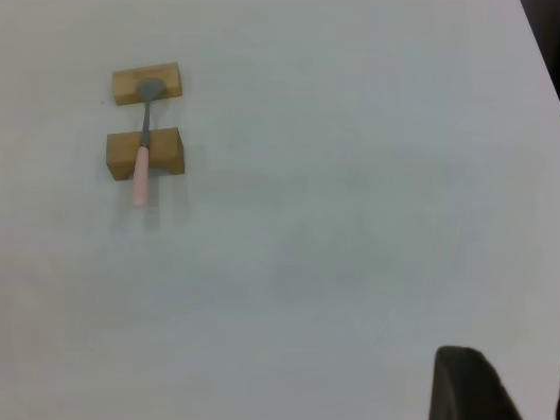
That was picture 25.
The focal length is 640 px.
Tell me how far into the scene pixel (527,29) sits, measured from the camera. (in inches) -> 22.8 inches
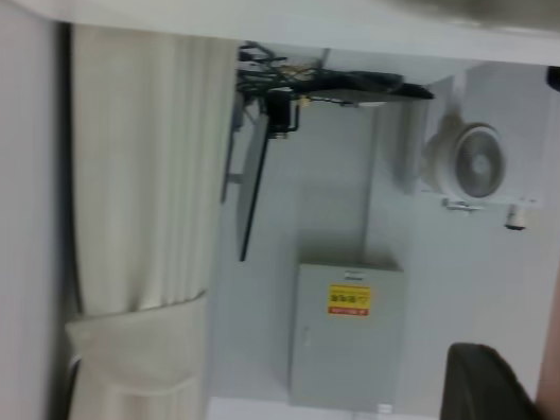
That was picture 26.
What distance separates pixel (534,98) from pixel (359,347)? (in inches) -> 56.7 inches
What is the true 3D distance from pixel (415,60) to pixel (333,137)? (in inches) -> 72.3 inches
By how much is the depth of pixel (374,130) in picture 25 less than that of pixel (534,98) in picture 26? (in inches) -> 92.7 inches
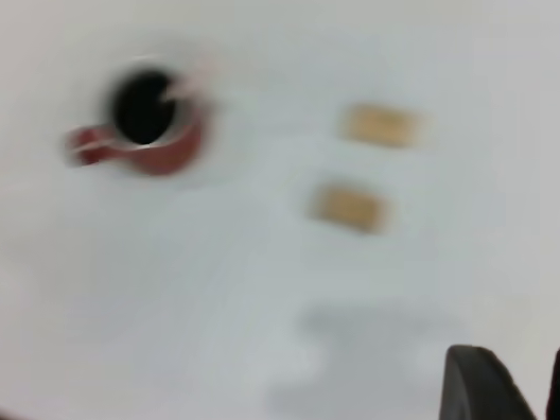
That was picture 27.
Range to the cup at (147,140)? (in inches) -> 22.0 inches
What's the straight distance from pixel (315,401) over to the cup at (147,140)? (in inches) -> 10.5 inches
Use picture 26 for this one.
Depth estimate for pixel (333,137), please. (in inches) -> 123.2 inches
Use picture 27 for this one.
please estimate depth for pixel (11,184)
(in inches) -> 23.8 inches
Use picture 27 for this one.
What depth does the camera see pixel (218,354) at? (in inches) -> 22.3 inches
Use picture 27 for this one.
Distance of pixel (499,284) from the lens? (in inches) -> 22.5 inches
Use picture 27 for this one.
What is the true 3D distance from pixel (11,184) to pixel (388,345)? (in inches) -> 14.8 inches
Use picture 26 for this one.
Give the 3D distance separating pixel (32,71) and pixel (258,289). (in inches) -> 105.6 inches
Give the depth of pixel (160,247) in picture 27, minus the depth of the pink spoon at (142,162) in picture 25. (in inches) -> 3.8 inches
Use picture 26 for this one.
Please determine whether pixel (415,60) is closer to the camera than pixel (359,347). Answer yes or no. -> yes
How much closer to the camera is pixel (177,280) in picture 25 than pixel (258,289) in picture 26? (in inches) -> 109.9 inches
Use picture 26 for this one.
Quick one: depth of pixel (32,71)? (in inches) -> 25.2 inches
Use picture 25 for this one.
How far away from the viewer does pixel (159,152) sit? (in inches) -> 19.7 inches
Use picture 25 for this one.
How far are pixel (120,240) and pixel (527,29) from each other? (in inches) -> 15.6 inches
